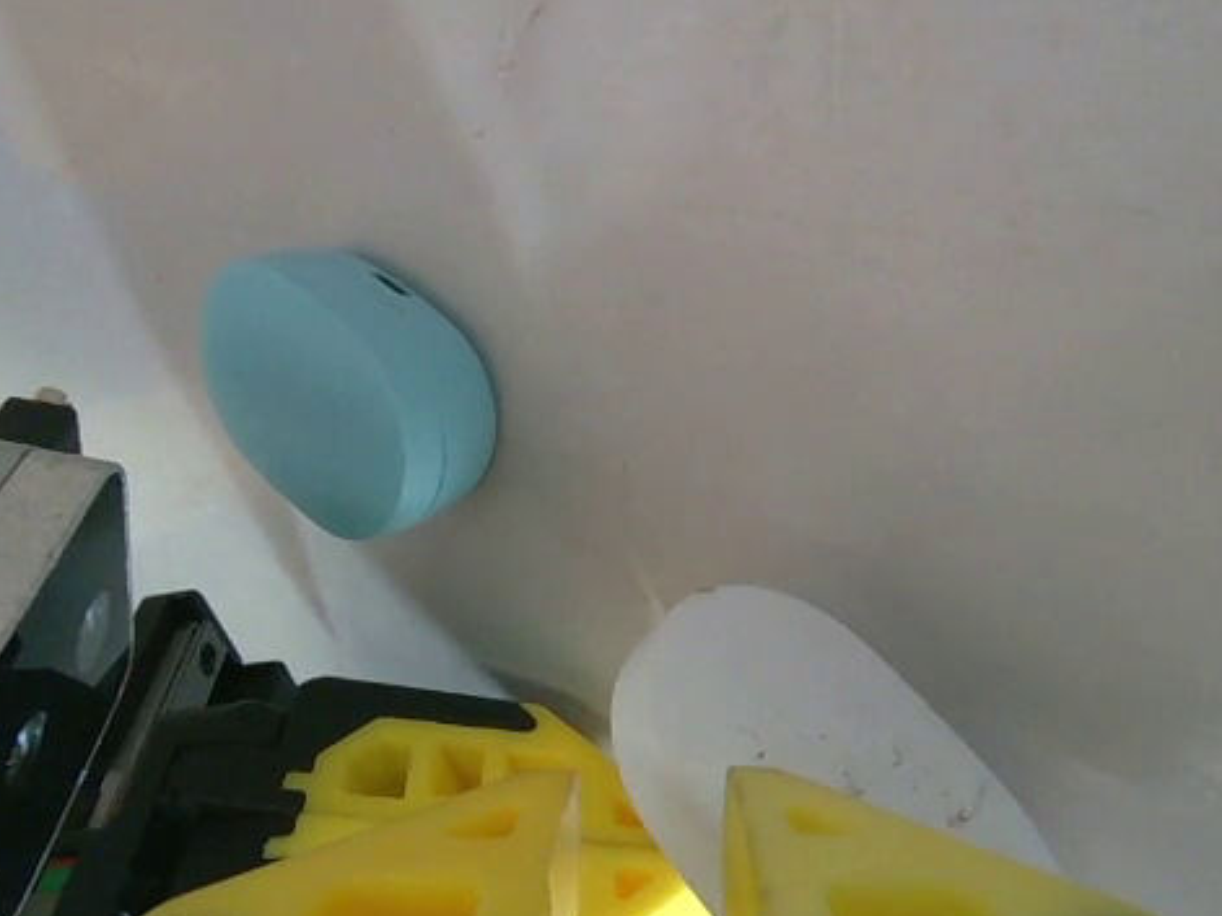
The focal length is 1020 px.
<question>The closed light blue case near (x=346, y=393) width (cm)? No need to be exact.</question>
<answer>6 centimeters</answer>
